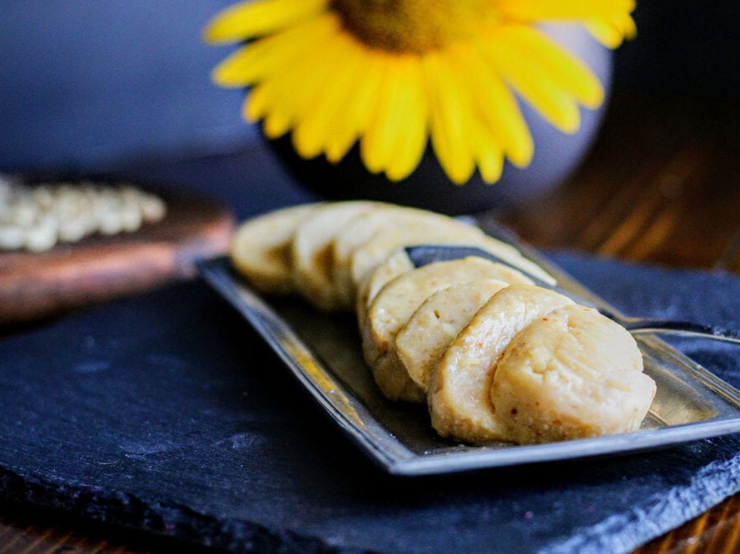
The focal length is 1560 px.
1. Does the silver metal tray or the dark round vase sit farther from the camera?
The dark round vase.
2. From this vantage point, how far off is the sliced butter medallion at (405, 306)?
15.4 inches.
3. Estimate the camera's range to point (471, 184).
20.4 inches.
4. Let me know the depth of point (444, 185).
20.3 inches.
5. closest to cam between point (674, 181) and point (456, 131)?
Point (456, 131).
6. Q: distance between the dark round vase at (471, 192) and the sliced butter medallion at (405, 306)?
5.4 inches.
